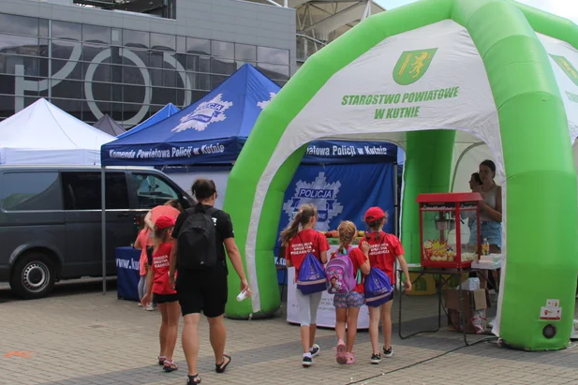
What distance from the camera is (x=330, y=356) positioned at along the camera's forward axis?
27.8 feet

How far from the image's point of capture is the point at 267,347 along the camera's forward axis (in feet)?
29.4

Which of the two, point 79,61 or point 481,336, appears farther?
point 79,61

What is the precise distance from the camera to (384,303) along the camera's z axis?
8246 millimetres

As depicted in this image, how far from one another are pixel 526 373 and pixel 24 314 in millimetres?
7187

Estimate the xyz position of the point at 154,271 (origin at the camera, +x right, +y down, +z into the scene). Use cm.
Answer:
(-123, 72, 796)

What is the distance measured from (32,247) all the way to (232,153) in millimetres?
3683

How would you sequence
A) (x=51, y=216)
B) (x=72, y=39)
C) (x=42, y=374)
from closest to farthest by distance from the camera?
(x=42, y=374) < (x=51, y=216) < (x=72, y=39)

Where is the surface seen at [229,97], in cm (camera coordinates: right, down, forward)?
(-90, -145, 1300)

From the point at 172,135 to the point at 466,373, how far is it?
6954mm

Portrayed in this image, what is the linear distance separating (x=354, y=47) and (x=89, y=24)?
40.1 metres

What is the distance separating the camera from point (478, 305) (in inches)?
362

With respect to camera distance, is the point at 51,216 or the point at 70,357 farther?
the point at 51,216

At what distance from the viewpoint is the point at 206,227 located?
7.30 meters

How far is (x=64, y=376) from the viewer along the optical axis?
7.83 m

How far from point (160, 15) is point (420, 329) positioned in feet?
149

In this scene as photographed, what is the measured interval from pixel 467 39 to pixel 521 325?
362 centimetres

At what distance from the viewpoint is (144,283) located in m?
11.7

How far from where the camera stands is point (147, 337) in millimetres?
9798

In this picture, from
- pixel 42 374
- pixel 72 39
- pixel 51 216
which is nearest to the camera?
pixel 42 374

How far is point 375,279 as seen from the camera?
806cm

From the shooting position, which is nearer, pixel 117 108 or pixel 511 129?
pixel 511 129

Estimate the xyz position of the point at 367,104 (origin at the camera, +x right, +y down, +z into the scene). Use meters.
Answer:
(0.95, -1.07, 10.24)
